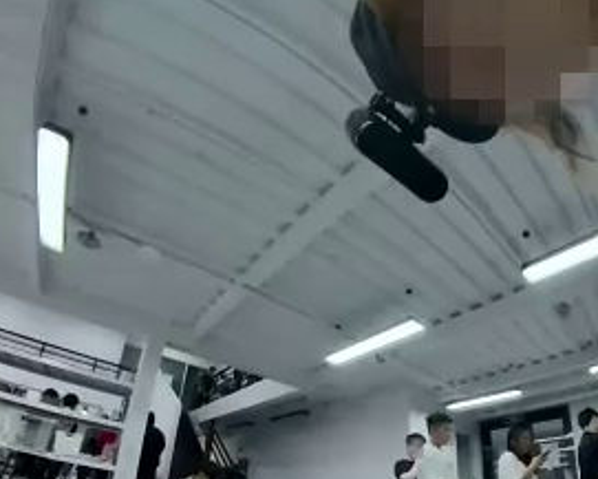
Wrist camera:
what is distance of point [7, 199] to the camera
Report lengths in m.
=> 2.47 meters
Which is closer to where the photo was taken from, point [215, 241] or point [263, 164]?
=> Point [263, 164]
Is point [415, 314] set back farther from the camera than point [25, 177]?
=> Yes
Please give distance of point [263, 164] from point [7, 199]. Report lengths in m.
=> 2.24 meters
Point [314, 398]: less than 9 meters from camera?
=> Yes
